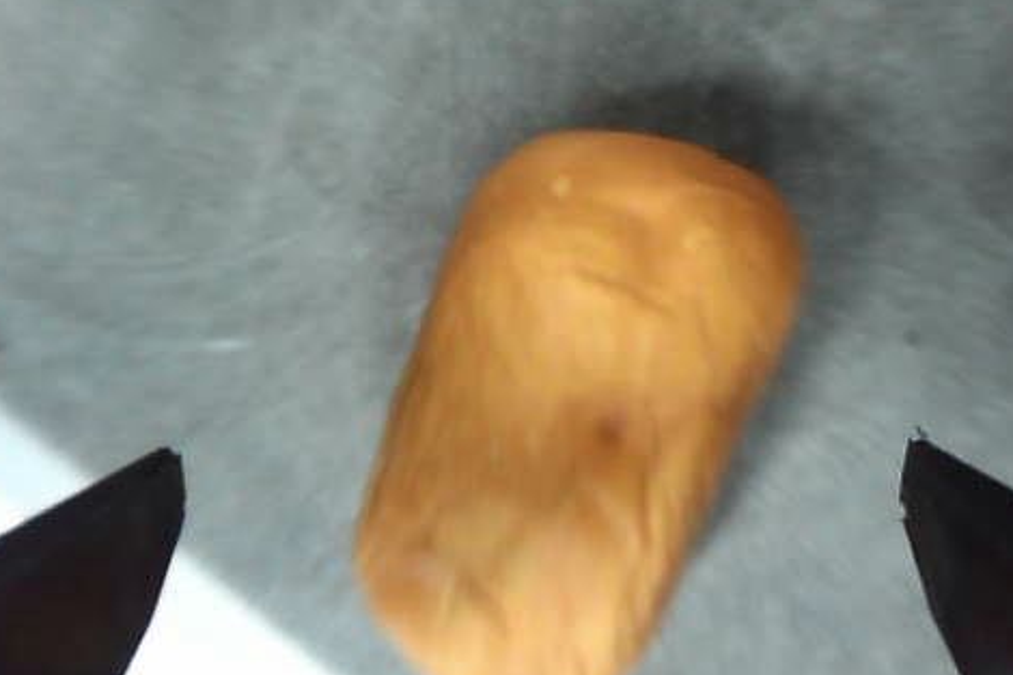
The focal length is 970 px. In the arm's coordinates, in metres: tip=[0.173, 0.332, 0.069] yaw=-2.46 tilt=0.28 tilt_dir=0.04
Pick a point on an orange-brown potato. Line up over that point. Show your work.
Orange-brown potato: at (578, 410)
Spot straight below the gripper: (548, 478)
Gap right in the picture ≈ 0.004 m
Gap up in the picture ≈ 0.012 m
Picture right, in the arm's axes = (cos(yaw), sin(yaw)) = (cos(-2.46), sin(-2.46)) = (-0.777, -0.630)
Picture up, in the arm's axes = (-sin(yaw), cos(yaw)) = (0.630, -0.777)
Move = gap right · picture right + gap up · picture up = 0.004 · (-0.777, -0.630) + 0.012 · (0.630, -0.777) = (0.004, -0.012) m
Target = tip + move = (0.173, 0.332) + (0.004, -0.012) = (0.177, 0.320) m
Distance to move = √(0.004² + (-0.012)²) = 0.013 m
Lined up before moving (within 0.02 m)? 0.013 < 0.02, so yes
